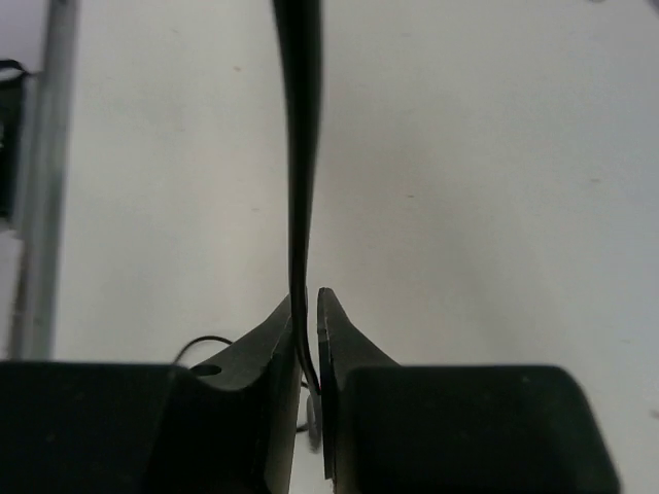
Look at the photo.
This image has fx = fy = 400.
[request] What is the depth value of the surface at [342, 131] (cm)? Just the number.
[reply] 42.8
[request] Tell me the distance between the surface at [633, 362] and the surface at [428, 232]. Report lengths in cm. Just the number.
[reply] 19.4
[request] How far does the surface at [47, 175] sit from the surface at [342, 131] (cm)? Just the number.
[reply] 32.6
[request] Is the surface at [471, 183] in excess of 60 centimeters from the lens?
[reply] No
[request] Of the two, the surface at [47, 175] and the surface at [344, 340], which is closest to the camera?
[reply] surface at [344, 340]
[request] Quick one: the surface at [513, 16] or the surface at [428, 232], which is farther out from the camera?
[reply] surface at [513, 16]
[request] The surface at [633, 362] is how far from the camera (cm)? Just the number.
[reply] 32.0
